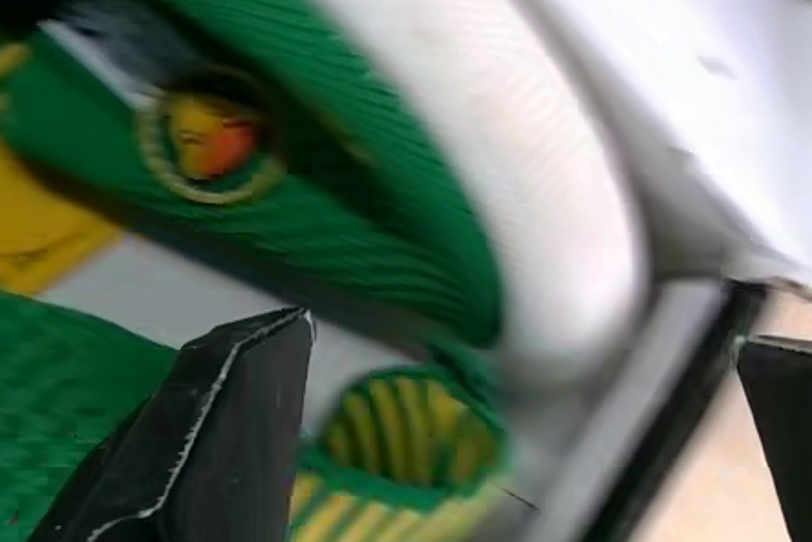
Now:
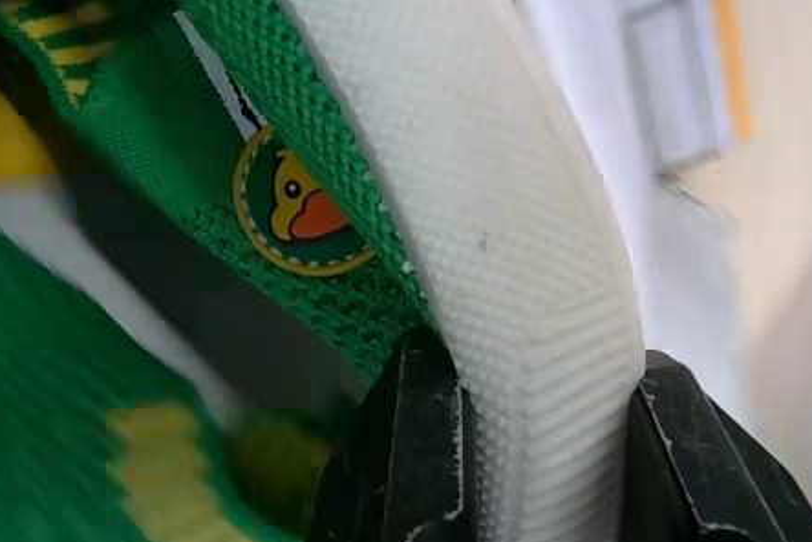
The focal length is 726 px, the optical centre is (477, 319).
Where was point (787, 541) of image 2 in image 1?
on the gripper
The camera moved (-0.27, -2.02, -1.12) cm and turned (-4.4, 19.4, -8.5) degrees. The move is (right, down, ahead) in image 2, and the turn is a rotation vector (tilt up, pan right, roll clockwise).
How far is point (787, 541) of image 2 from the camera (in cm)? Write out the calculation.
Match in image 1: it moves with the camera, so can't triangulate
Estimated depth ≈ 6.3 cm
